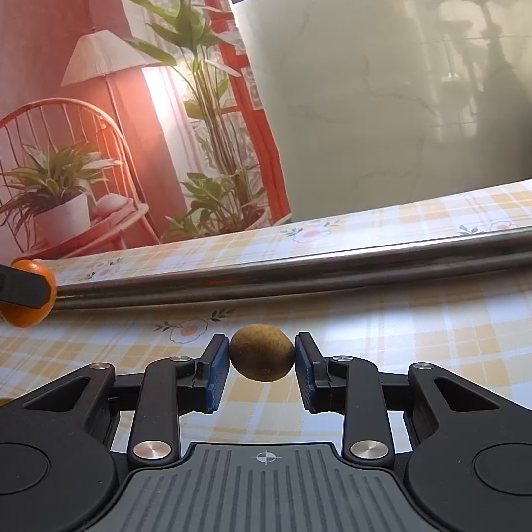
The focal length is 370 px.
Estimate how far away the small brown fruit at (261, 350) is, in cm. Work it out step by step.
Physical size ≈ 2.2 cm
Edge pixels: (261, 324), (261, 381)
Apparent size = 381 - 324 = 57 px
Depth = focal length * physical size / apparent size = 370 * 2.2 / 57 = 14.3 cm
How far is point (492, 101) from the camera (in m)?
1.029
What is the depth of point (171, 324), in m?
0.288
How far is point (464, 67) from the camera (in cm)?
100.8
